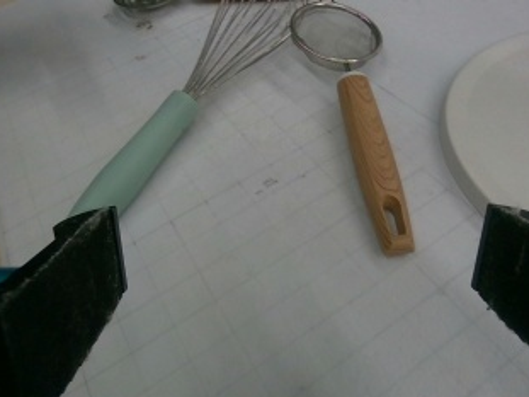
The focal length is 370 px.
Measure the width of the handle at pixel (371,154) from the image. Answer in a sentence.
The real-world width of the handle at pixel (371,154) is close to 21mm.
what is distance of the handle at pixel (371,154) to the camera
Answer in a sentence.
Measured from the camera, the handle at pixel (371,154) is 206mm away.
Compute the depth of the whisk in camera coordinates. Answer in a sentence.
The whisk sits 329mm from the camera.
